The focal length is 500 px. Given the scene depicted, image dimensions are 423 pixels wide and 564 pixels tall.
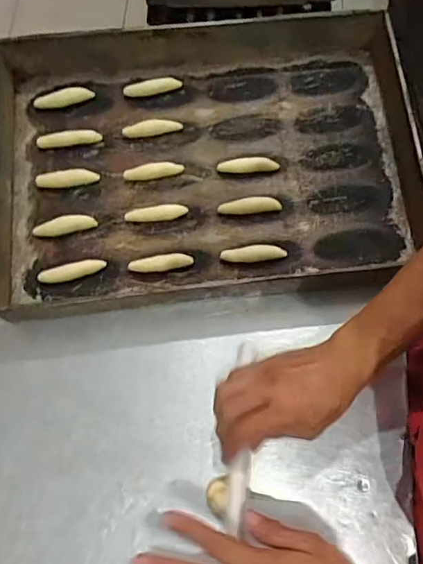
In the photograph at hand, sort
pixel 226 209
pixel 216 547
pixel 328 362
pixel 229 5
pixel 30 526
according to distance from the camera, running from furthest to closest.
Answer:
pixel 229 5 → pixel 226 209 → pixel 30 526 → pixel 328 362 → pixel 216 547

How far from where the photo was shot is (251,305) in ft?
1.901

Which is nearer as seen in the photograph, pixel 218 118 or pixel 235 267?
pixel 235 267

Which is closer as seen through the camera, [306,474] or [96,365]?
[306,474]

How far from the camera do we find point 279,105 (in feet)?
2.226

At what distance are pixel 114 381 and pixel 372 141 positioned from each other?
17.62 inches

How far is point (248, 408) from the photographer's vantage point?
461 millimetres

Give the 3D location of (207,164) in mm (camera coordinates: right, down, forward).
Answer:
(-2, -148, 649)

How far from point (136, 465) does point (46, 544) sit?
11.6cm

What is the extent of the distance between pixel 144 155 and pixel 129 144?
0.027m

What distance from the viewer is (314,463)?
51.0 centimetres

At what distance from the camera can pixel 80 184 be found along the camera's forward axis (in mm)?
647

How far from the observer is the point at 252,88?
0.686 meters

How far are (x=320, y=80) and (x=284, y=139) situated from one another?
0.360 ft

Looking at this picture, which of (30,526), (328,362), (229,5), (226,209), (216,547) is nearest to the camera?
(216,547)

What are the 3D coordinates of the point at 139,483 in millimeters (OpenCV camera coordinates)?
(-75, 215, 524)

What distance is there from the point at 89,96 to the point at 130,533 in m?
0.537

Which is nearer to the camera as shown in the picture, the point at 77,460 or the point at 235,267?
the point at 77,460

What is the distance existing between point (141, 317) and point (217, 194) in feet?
0.597

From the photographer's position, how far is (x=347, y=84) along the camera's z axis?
2.245 feet

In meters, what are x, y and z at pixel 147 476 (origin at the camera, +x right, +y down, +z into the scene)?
(-0.067, 0.208, 0.526)

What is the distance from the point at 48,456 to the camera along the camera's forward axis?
0.542m

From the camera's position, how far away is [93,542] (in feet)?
1.660
